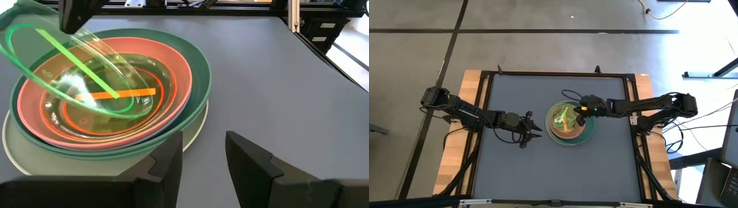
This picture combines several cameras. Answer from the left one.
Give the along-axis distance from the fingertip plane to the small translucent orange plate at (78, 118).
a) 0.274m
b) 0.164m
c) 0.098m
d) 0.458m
c)
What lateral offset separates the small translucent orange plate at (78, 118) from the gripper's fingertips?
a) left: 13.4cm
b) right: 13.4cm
a)
